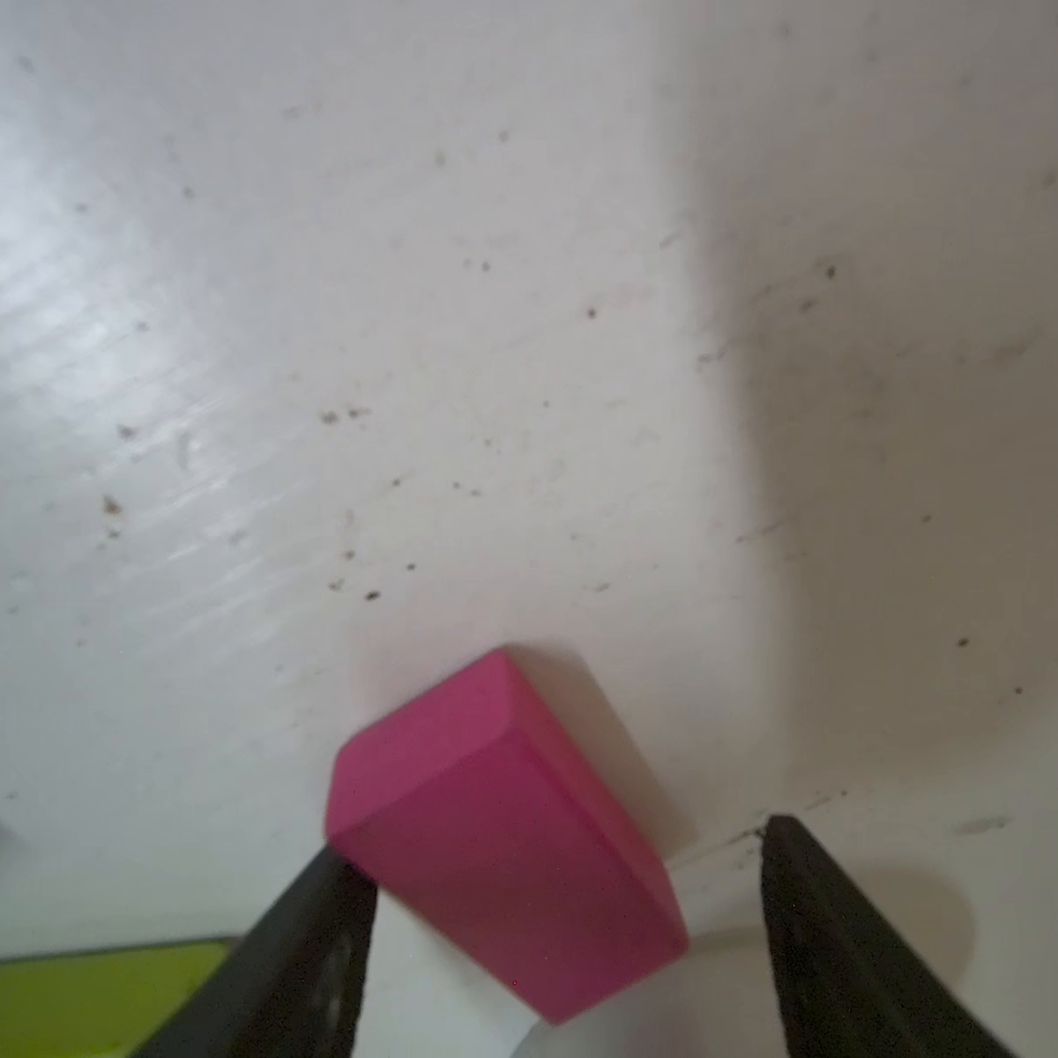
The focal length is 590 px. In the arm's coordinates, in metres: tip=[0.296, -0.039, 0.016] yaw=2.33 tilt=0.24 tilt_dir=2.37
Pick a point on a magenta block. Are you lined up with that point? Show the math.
Magenta block: pixel (473, 813)
Going straight down, the gripper lands at: (562, 858)
Offset right in the image ≈ -0.014 m
Offset up in the image ≈ 0.019 m
Image right, in the arm's axes = (cos(yaw), sin(yaw)) = (cos(2.33), sin(2.33)) = (-0.688, 0.725)
Image up, in the arm's axes = (-sin(yaw), cos(yaw)) = (-0.725, -0.688)
Move = offset right × image right + offset up × image up = -0.014 × (-0.688, 0.725) + 0.019 × (-0.725, -0.688) = (-0.004, -0.023) m
New position = tip + move = (0.296, -0.039) + (-0.004, -0.023) = (0.292, -0.062) m
Length of the move = √((-0.004)² + (-0.023)²) = 0.023 m
Lined up (within 0.02 m)? 0.023 ≥ 0.02, so no
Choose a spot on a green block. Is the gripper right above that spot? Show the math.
Green block: pixel (67, 1004)
Going straight down, the gripper lands at: (562, 858)
Offset right in the image ≈ -0.075 m
Offset up in the image ≈ -0.014 m
Image right, in the arm's axes = (cos(yaw), sin(yaw)) = (cos(2.33), sin(2.33)) = (-0.688, 0.725)
Image up, in the arm's axes = (-sin(yaw), cos(yaw)) = (-0.725, -0.688)
Move = offset right × image right + offset up × image up = -0.075 × (-0.688, 0.725) + (-0.014) × (-0.725, -0.688) = (0.062, -0.045) m
New position = tip + move = (0.296, -0.039) + (0.062, -0.045) = (0.358, -0.084) m
Length of the move = √(0.062² + (-0.045)²) = 0.077 m
Lined up (within 0.02 m)? 0.077 ≥ 0.02, so no
